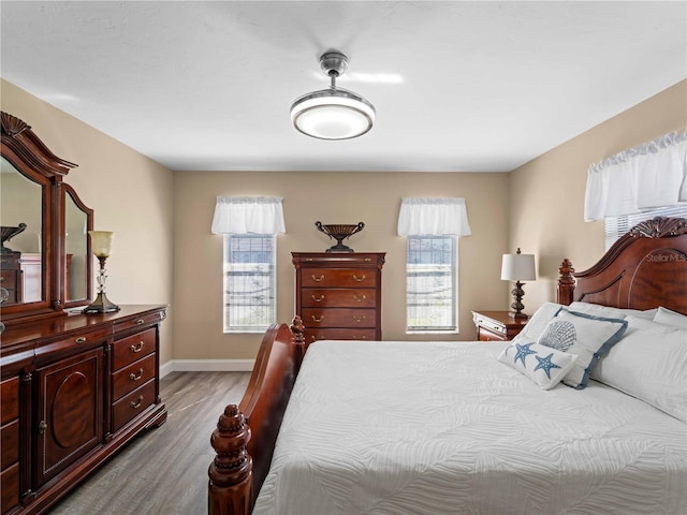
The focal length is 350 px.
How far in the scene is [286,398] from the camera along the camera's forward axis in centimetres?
201

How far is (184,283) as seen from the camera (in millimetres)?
4387

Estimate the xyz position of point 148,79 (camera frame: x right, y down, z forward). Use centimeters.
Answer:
(-118, -108, 215)

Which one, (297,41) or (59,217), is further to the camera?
(59,217)

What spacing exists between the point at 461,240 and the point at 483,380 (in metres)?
2.81

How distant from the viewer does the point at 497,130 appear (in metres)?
2.99

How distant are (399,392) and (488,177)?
3521 millimetres

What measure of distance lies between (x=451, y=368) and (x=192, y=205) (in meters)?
3.63

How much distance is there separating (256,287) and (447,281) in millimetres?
2402

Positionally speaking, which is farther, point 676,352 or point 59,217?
point 59,217

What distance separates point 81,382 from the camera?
208 centimetres

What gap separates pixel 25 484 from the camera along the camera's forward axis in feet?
5.71

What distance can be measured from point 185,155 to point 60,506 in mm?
3014

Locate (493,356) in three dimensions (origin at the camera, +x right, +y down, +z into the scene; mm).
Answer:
(987, 655, 2336)

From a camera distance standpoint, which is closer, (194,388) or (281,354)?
(281,354)

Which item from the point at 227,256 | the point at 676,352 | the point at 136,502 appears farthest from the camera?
the point at 227,256

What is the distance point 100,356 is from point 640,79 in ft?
12.2

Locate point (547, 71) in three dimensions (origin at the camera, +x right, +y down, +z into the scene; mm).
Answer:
(1181, -1076, 2047)

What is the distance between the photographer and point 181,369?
4.34 metres

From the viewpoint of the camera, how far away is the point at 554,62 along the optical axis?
195 cm

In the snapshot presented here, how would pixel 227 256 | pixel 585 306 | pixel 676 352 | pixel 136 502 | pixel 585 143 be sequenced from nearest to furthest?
1. pixel 676 352
2. pixel 136 502
3. pixel 585 306
4. pixel 585 143
5. pixel 227 256

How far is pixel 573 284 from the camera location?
282 cm

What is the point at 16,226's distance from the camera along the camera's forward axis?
214cm
